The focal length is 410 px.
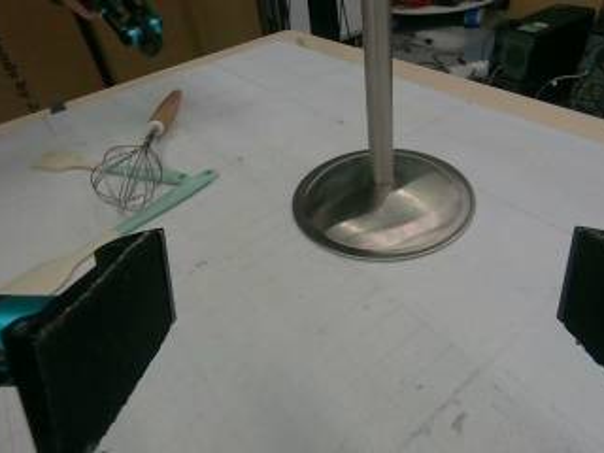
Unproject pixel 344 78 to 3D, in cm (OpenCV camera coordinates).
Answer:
(5.7, -19.5, 53.8)

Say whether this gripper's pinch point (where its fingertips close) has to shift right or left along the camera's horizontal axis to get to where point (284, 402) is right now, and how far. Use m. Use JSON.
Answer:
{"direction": "left", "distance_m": 0.023}

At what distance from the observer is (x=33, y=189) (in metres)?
0.42

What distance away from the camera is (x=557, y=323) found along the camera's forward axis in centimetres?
22.6

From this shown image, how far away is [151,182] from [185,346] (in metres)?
0.20

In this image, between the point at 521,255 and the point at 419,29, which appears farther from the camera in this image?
the point at 419,29

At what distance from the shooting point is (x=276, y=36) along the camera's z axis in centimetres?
75.1

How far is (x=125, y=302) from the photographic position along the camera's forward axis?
0.08 metres

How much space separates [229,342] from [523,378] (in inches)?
6.48

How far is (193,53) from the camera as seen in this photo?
6.116 ft

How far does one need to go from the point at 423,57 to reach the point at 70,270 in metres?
2.34

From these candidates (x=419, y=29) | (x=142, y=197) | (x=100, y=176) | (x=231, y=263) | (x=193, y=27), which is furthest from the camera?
(x=419, y=29)

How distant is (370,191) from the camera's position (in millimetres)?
332

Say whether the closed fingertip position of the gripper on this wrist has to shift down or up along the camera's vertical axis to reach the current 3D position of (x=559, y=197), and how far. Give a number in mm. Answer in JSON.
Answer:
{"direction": "up", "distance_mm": 29}

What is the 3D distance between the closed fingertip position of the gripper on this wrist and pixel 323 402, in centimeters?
13.3

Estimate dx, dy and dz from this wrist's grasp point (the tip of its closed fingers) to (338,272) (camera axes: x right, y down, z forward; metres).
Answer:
(0.011, 0.025, 0.169)

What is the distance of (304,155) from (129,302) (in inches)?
13.31

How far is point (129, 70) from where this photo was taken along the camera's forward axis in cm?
176.3

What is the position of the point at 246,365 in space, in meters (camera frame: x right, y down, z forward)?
(-0.032, 0.079, 0.237)

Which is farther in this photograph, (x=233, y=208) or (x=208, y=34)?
(x=208, y=34)

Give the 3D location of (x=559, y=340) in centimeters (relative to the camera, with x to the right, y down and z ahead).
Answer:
(14.2, 6.3, 21.8)

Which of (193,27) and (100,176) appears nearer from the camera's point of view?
(100,176)

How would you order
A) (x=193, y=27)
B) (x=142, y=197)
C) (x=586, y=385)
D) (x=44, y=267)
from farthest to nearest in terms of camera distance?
(x=193, y=27) → (x=142, y=197) → (x=44, y=267) → (x=586, y=385)

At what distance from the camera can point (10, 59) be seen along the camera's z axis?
1.60m

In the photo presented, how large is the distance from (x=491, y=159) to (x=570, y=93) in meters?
1.49

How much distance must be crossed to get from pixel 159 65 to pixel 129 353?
1.98 metres

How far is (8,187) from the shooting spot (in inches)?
17.03
